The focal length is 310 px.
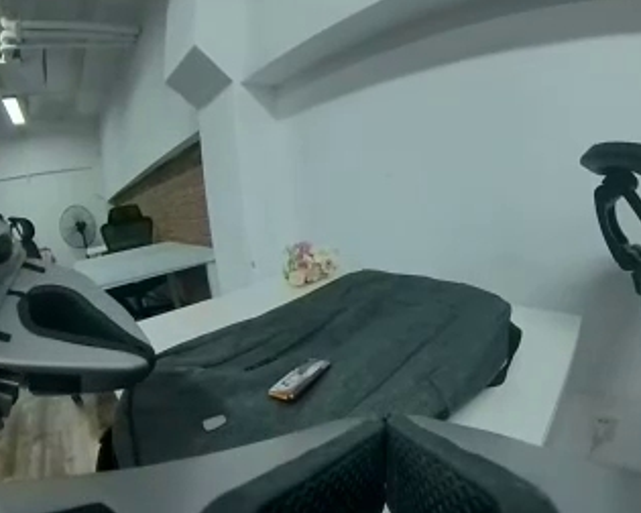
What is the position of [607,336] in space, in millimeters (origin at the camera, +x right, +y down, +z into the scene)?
(657, 190, 505)

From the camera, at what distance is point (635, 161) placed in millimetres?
179

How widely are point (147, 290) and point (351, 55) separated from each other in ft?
8.169

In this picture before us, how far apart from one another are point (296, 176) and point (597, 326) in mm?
1143

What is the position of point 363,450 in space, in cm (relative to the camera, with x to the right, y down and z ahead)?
(1.2, 6.5, 9.2)

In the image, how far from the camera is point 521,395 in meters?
0.280

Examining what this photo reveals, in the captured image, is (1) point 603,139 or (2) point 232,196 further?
(2) point 232,196

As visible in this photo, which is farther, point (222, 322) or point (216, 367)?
point (222, 322)

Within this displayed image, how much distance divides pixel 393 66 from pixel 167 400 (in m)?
0.948

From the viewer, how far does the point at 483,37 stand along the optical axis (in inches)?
23.62

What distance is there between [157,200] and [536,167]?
3.061 metres

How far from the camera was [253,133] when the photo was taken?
1.212 metres

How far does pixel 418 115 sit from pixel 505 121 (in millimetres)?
253

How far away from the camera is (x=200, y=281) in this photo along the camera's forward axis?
227.2cm

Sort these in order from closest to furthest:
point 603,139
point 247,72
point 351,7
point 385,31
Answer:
point 603,139, point 351,7, point 385,31, point 247,72

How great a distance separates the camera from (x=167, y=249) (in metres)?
2.238

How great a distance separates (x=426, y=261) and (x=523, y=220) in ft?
1.019

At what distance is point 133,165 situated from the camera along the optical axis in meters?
2.978

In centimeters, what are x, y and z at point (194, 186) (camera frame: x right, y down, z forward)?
(-87.8, -47.9, 210.9)

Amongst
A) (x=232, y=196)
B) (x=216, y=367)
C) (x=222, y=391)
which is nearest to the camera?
(x=222, y=391)

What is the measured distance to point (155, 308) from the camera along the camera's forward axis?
9.119ft

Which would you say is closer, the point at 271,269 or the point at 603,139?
the point at 603,139

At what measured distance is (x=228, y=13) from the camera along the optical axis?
3.480 feet
